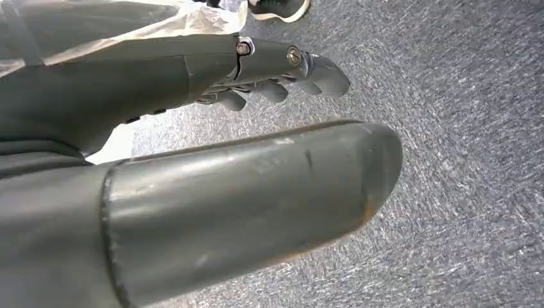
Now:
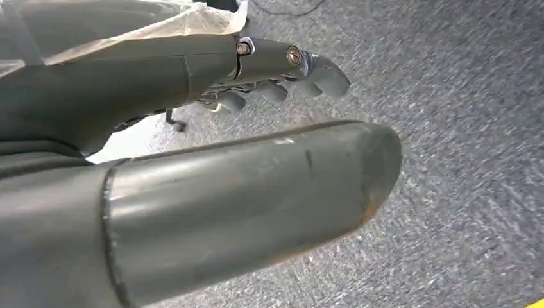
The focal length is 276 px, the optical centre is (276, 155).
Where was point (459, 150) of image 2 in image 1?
[510, 136]
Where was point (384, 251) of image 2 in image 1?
[406, 232]
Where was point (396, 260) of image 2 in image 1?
[418, 243]
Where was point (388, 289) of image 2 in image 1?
[404, 270]
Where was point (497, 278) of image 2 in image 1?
[529, 276]
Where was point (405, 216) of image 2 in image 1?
[435, 200]
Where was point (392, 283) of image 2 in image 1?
[409, 265]
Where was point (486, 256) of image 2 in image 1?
[520, 252]
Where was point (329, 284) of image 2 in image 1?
[342, 257]
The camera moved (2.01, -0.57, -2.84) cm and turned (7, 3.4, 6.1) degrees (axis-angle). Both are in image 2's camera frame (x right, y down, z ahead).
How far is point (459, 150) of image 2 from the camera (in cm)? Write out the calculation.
In image 1: (510, 136)
Lens distortion: small
Corrected for the turn = (510, 136) rotated by (-7, -3.4, -6.1) degrees = (481, 147)
Parallax in x = 481 - 459 = 22 px
Pixels from centre = 481 - 276 = 205 px
Depth = (focal length * move right - pixels from centre * move ahead) / parallax = (276 * 2.01 - 205 * (-2.84)) / 22 = (554.76 - (-582.2)) / 22 = 1136.96 / 22 = 51.7 cm
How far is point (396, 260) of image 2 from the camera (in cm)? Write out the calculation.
In image 1: (418, 243)
Lens distortion: small
Corrected for the turn = (418, 243) rotated by (-7, -3.4, -6.1) degrees = (414, 263)
Parallax in x = 414 - 396 = 18 px
Pixels from centre = 414 - 276 = 138 px
Depth = (focal length * move right - pixels from centre * move ahead) / parallax = (276 * 2.01 - 138 * (-2.84)) / 18 = (554.76 - (-391.92)) / 18 = 946.68 / 18 = 52.6 cm
